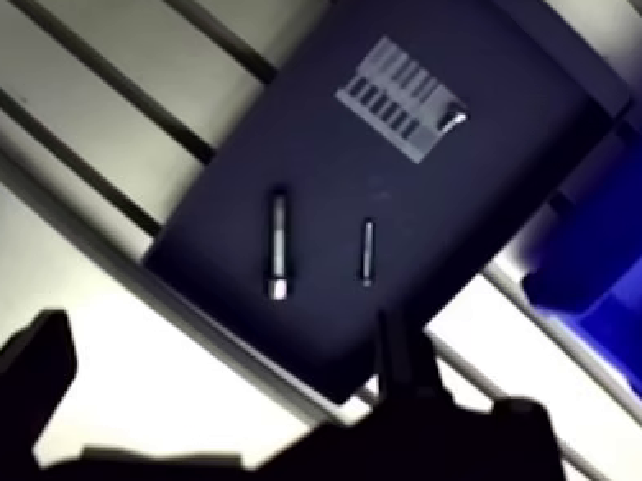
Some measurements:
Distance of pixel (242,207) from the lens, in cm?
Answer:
30.3 centimetres
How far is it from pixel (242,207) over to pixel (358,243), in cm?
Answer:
5.9 centimetres
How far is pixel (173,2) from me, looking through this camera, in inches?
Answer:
11.1 inches
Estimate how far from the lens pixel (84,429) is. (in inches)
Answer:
14.1 inches
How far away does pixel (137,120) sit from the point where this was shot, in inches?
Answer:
11.7 inches
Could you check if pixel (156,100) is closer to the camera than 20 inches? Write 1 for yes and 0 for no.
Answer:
1
